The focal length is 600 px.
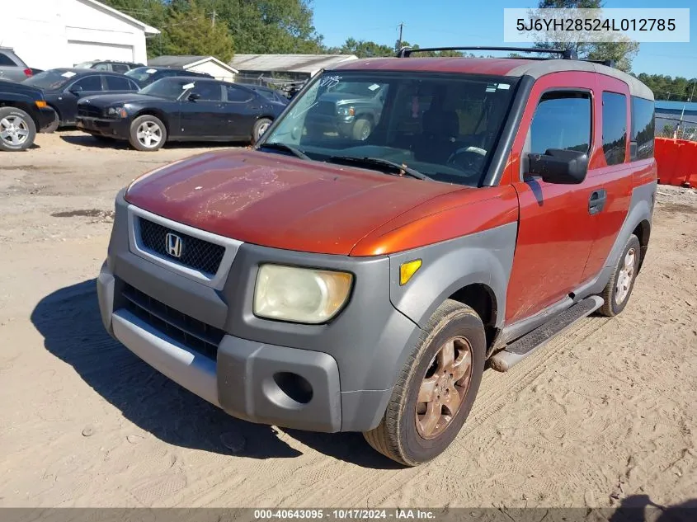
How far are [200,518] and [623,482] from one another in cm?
215

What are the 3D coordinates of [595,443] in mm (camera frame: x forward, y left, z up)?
(3488, -1423, -1052)

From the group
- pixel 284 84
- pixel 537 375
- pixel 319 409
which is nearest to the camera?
pixel 319 409

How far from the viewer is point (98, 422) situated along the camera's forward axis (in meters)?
3.32

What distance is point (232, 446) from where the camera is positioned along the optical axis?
3.20 m

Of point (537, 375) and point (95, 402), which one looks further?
point (537, 375)

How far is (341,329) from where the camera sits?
254 centimetres

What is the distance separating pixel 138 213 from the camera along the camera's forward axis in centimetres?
313

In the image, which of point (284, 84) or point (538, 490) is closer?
point (538, 490)

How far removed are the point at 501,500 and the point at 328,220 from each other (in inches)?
63.6

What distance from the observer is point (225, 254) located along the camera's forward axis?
2.67 meters

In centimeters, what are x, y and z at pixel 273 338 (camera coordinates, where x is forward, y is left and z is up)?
(258, 32, -33)

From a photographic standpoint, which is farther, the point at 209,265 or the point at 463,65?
the point at 463,65

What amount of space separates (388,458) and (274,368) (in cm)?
103

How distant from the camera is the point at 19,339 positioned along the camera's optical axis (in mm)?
4160

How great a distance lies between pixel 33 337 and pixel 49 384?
28.0 inches

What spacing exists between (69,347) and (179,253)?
69.0 inches

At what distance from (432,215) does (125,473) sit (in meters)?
1.94

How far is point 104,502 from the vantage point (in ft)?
9.02

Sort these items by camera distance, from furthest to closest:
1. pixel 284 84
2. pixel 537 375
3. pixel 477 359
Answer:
pixel 284 84, pixel 537 375, pixel 477 359

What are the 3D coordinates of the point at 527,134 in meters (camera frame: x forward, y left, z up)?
(3.50, -1.04, 0.73)

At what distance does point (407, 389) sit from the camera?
108 inches

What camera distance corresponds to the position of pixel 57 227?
6.81 meters
